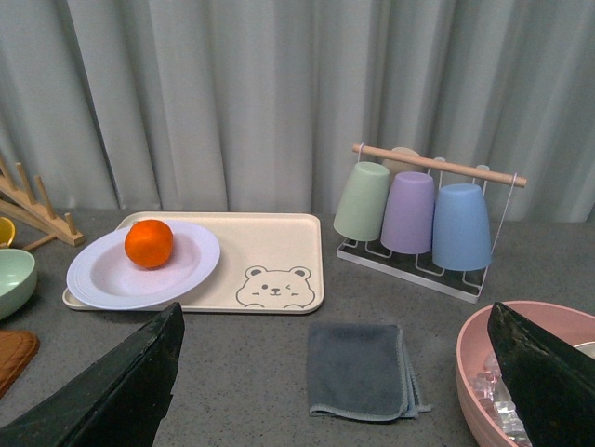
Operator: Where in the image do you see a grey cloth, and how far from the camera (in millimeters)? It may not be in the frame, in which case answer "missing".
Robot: column 358, row 368, 436 mm
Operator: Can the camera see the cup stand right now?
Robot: yes
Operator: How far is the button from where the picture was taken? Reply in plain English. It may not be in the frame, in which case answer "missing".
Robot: missing
